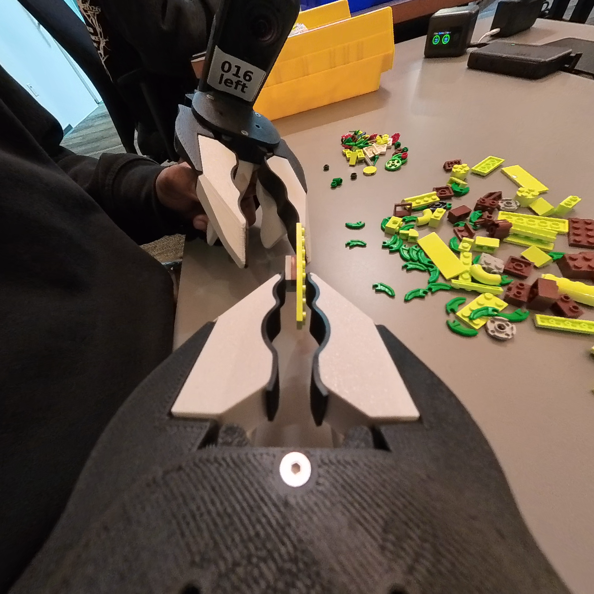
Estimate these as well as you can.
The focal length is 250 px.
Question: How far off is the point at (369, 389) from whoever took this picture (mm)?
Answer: That's 70mm.

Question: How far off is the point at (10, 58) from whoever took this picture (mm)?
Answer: That's 2732mm.

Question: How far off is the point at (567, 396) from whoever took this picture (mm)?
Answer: That's 142mm.

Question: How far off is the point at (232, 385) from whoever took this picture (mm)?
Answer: That's 71mm.

